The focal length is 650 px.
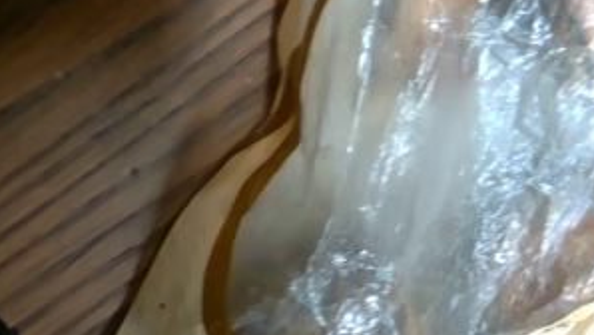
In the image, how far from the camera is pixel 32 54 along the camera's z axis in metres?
0.11

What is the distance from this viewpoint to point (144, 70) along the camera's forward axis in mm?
114

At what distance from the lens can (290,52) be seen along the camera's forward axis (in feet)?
0.39

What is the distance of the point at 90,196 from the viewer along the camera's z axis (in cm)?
12.0

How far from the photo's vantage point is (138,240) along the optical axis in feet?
0.42

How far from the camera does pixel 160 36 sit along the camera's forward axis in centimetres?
11.3

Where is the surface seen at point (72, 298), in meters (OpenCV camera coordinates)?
(-0.043, 0.025, 0.127)

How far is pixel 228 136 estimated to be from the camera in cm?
12.4

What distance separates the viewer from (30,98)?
110mm

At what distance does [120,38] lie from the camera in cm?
11.1

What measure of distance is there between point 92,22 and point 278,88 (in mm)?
36

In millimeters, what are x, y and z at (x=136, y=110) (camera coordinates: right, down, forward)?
(-29, -10, 117)

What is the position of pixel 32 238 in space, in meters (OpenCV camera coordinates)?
(-0.049, 0.013, 0.120)

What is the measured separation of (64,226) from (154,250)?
0.02 metres

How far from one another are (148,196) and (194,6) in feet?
0.12

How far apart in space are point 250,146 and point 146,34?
2.9cm
